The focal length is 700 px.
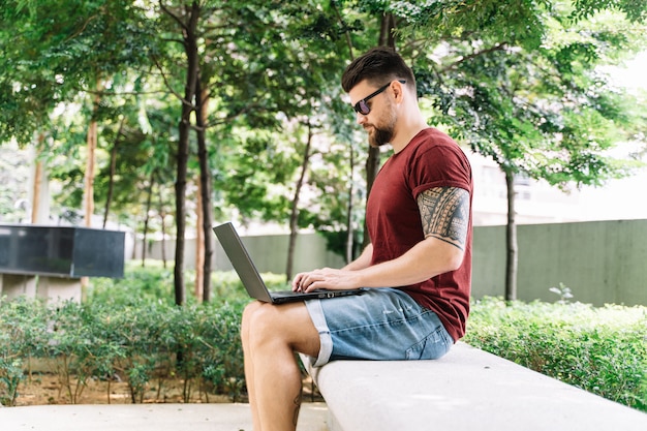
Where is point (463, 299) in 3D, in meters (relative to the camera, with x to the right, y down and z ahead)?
(0.64, 0.38, 3.18)

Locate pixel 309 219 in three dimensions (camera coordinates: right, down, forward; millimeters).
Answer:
(-359, 106, 17953)

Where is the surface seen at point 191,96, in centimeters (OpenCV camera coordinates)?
(-165, -149, 873)

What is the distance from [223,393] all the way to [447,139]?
408 centimetres

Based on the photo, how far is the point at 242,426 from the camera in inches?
195

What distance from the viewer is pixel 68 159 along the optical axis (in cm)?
1482

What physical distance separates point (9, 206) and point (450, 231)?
1112 inches

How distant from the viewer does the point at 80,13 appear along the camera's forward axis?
24.2 feet

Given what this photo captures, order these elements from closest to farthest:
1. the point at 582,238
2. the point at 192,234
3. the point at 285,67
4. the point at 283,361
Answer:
1. the point at 283,361
2. the point at 582,238
3. the point at 285,67
4. the point at 192,234

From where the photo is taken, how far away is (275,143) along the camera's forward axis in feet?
47.8

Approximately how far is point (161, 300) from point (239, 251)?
587cm

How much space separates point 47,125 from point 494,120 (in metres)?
5.31

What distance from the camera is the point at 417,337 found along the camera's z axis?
295cm

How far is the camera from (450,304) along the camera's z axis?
3.10 m

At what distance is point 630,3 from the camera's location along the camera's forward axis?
176 inches

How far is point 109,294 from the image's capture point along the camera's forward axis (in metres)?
11.8

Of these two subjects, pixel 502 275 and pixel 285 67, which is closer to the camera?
pixel 285 67

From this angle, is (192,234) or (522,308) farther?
(192,234)

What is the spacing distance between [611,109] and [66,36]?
546cm

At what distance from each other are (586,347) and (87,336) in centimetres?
393

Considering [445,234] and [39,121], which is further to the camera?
[39,121]

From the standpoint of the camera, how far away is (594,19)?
6.11 meters

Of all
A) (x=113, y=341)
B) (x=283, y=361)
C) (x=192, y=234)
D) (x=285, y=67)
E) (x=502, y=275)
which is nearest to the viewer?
(x=283, y=361)
